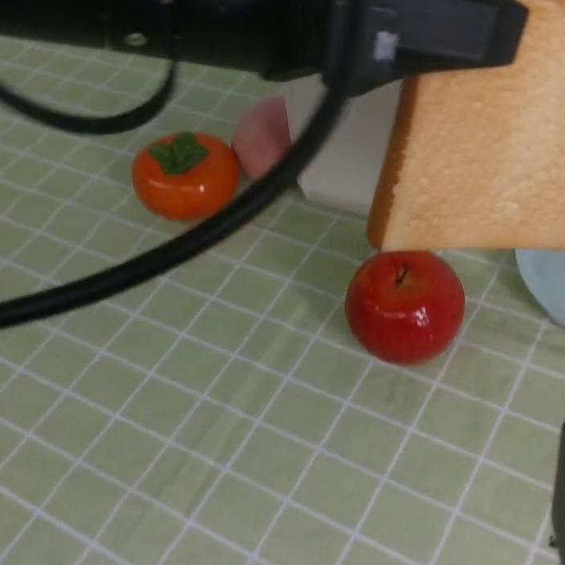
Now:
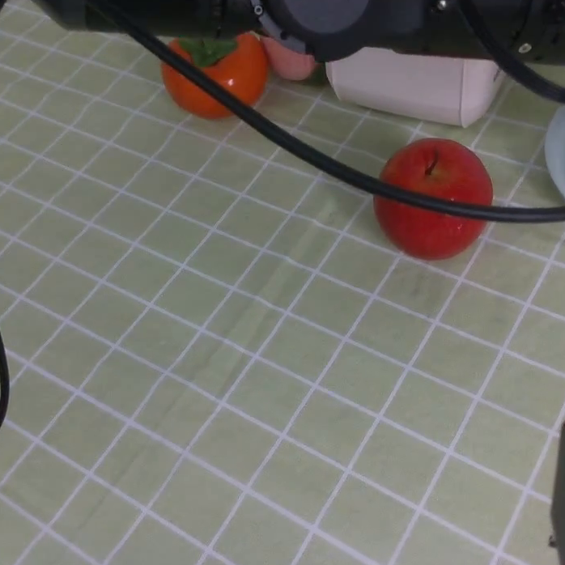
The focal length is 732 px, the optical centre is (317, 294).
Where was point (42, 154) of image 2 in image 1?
[10, 258]
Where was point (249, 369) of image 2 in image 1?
[218, 484]
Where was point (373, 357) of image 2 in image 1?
[348, 468]
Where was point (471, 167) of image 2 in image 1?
[442, 276]
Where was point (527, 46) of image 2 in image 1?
moved
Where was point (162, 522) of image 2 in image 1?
out of view
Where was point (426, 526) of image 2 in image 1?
out of view
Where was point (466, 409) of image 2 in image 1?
[445, 524]
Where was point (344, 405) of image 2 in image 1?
[318, 522]
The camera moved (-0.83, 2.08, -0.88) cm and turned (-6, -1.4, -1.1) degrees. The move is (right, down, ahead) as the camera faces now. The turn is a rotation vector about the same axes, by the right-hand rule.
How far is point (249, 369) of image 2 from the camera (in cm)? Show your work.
Match in image 1: (218, 484)
Lens distortion: small
With the camera's turn undone = (218, 484) rotated by (6, 1.4, 1.1) degrees = (235, 402)
Disparity in y = 402 - 369 = 33 px
Pixels from centre = 402 - 294 = 108 px
Depth = (focal length · move down - pixels from centre · move ahead) / disparity = (732 · 2.08 - 108 · (-0.88)) / 33 = (1522.56 - (-95.04)) / 33 = 1617.6 / 33 = 49.0 cm
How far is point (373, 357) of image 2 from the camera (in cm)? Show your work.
Match in image 1: (348, 468)
Lens distortion: small
With the camera's turn undone = (348, 468) rotated by (6, 1.4, 1.1) degrees = (363, 390)
Disparity in y = 390 - 357 = 33 px
Pixels from centre = 390 - 294 = 96 px
Depth = (focal length · move down - pixels from centre · move ahead) / disparity = (732 · 2.08 - 96 · (-0.88)) / 33 = (1522.56 - (-84.48)) / 33 = 1607.04 / 33 = 48.7 cm
